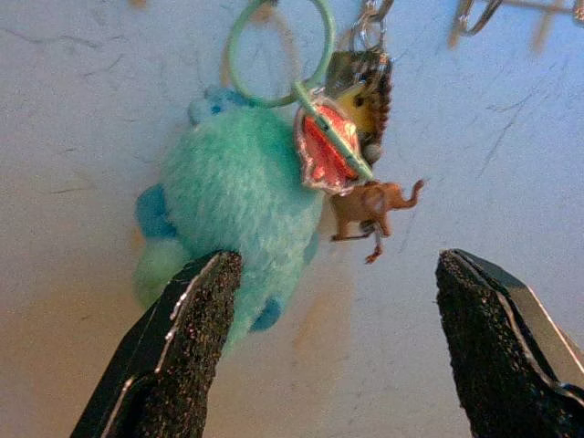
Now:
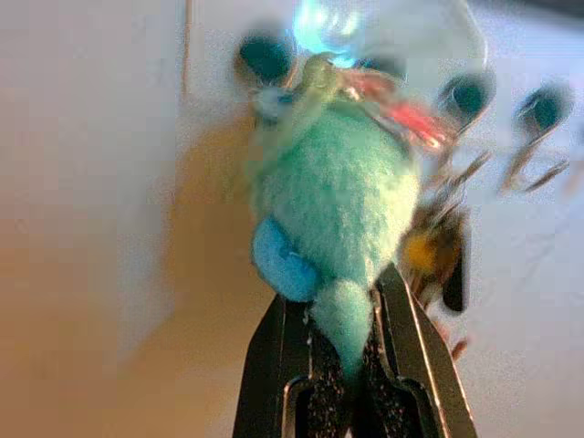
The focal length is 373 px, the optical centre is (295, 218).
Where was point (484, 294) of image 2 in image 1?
[428, 162]
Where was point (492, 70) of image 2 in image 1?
out of view
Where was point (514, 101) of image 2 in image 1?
out of view
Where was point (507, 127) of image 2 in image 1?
out of view
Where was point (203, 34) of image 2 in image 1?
out of view
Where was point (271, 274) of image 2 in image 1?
moved
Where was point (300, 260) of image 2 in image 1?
moved
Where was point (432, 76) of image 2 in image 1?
out of view
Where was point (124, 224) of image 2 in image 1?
out of view
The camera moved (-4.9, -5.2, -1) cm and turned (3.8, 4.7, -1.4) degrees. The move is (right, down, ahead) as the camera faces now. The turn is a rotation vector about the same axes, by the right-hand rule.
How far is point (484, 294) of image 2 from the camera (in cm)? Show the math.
Match in image 1: (428, 162)
Lens distortion: small
Corrected for the turn = (428, 162) rotated by (-3.8, -4.7, 1.4) degrees = (395, 191)
Disparity in y = 191 - 294 = -103 px
Pixels from centre = 191 - 218 = -27 px
Depth = (focal length * move down - pixels from centre * move ahead) / disparity = (373 * (-5.2) - (-27) * (-1)) / (-103) = (-1939.6 - 27) / (-103) = -1966.6 / (-103) = 19.1 cm
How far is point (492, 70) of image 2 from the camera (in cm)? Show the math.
Match in image 1: out of view, so can't triangulate
Depth by eye: about 14.3 cm
